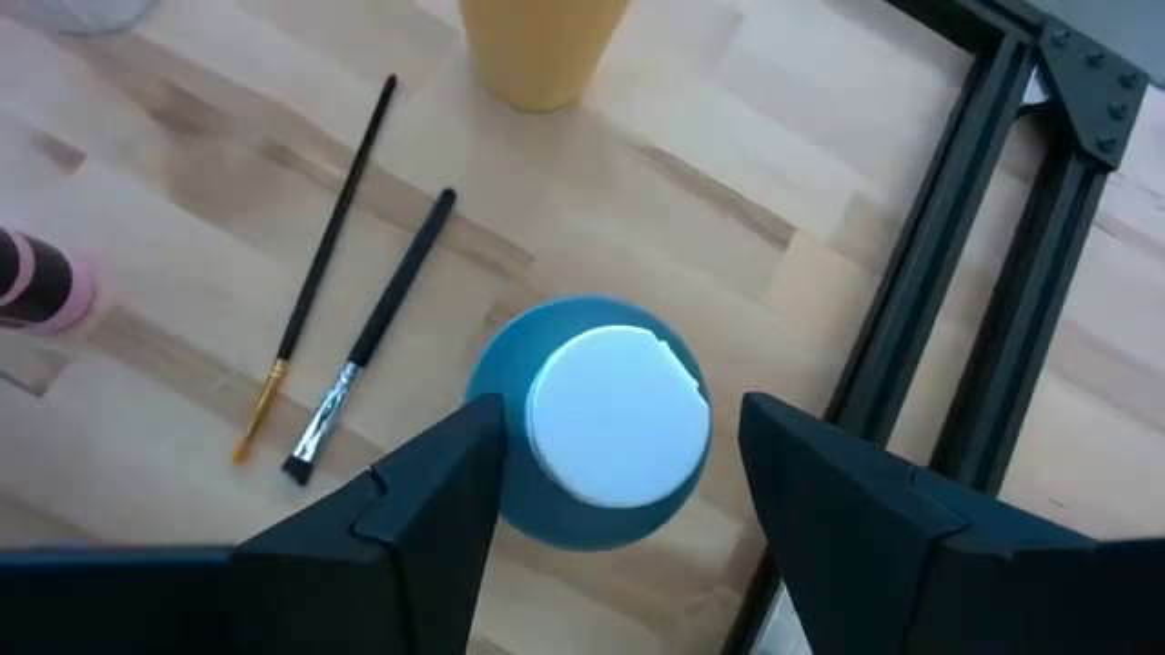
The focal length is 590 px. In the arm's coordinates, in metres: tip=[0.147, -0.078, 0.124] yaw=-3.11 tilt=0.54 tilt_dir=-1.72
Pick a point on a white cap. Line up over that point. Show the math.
White cap: at (616, 406)
Spot straight below the gripper: (636, 425)
Offset right in the image ≈ -0.006 m
Offset up in the image ≈ 0.003 m
Image right, in the arm's axes = (cos(yaw), sin(yaw)) = (cos(-3.11), sin(-3.11)) = (-1.000, -0.032)
Image up, in the arm's axes = (-sin(yaw), cos(yaw)) = (0.032, -1.000)
Move = offset right * image right + offset up * image up = -0.006 * (-1.000, -0.032) + 0.003 * (0.032, -1.000) = (0.006, -0.003) m
Goal = tip + move = (0.147, -0.078) + (0.006, -0.003) = (0.153, -0.081) m
Length of the move = sqrt(0.006^2 + (-0.003)^2) = 0.007 m
Already lined up (within 0.02 m)? 0.007 < 0.02, so yes
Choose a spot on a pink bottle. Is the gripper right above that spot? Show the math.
Pink bottle: at (46, 279)
Spot straight below the gripper: (636, 425)
Offset right in the image ≈ -0.187 m
Offset up in the image ≈ 0.050 m
Image right, in the arm's axes = (cos(yaw), sin(yaw)) = (cos(-3.11), sin(-3.11)) = (-1.000, -0.032)
Image up, in the arm's axes = (-sin(yaw), cos(yaw)) = (0.032, -1.000)
Move = offset right * image right + offset up * image up = -0.187 * (-1.000, -0.032) + 0.050 * (0.032, -1.000) = (0.189, -0.044) m
Goal = tip + move = (0.147, -0.078) + (0.189, -0.044) = (0.336, -0.122) m
Length of the move = sqrt(0.189^2 + (-0.044)^2) = 0.194 m
Lined up (within 0.02 m)? 0.194 >= 0.02, so no
